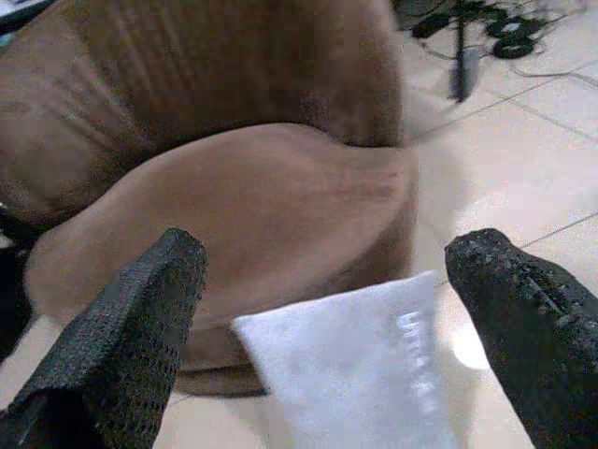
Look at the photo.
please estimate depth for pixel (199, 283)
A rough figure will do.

0.10 meters

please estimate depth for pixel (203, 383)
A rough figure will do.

0.75 meters

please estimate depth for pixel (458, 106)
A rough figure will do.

1.37 meters

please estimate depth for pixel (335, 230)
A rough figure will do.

0.58 meters

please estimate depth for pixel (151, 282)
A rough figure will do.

0.07 meters

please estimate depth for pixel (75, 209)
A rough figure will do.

0.83 meters

